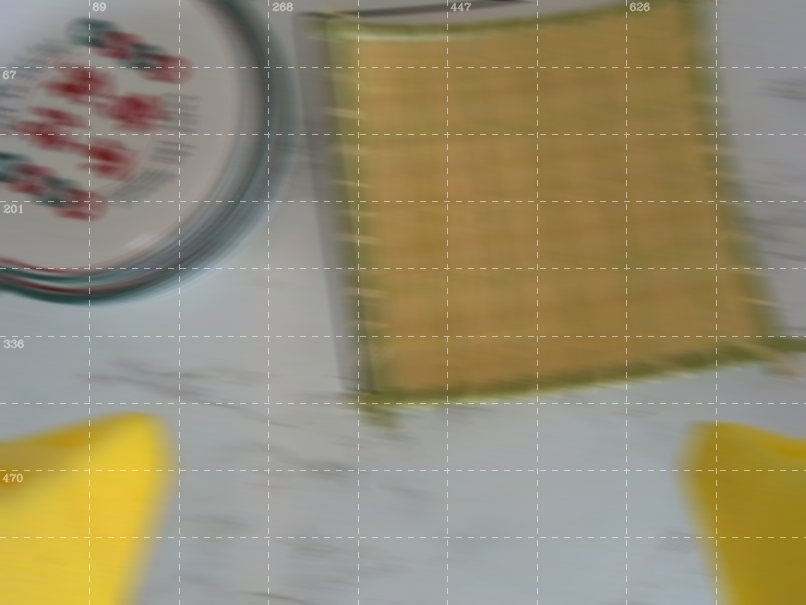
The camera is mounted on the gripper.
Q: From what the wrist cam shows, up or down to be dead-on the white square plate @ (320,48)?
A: Up
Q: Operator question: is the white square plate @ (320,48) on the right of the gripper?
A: No
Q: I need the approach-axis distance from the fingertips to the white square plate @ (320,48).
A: 24.6 cm
